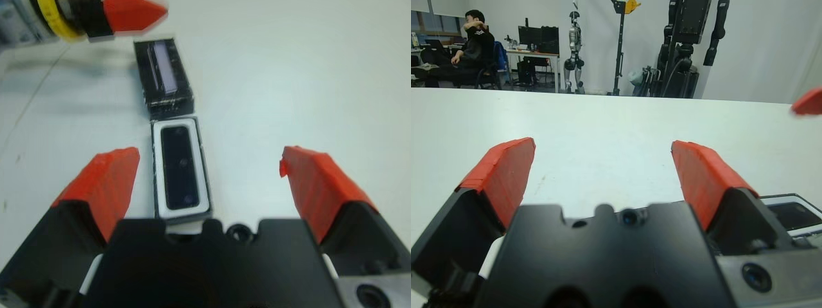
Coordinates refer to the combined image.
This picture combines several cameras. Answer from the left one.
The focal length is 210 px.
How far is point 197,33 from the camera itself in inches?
14.07

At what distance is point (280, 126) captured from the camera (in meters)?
0.261

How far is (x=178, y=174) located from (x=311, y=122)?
189 millimetres

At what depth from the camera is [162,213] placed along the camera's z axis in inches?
6.67

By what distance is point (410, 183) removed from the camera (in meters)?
0.226

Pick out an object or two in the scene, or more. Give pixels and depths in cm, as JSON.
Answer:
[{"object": "pale strip", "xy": [165, 69], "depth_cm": 26.1}]

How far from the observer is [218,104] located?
0.275 meters

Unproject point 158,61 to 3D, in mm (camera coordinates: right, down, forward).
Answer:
(-59, -115, 268)

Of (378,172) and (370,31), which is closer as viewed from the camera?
(378,172)

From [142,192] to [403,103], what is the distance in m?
0.384

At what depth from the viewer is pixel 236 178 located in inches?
8.53

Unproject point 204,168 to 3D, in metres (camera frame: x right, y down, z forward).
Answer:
(-0.001, 0.014, 0.196)

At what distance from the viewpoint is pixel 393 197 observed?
215 millimetres

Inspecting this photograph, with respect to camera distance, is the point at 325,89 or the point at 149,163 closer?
the point at 149,163

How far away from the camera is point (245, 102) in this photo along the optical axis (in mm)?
279

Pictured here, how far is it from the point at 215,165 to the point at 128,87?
0.158m

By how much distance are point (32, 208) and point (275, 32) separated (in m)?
0.427
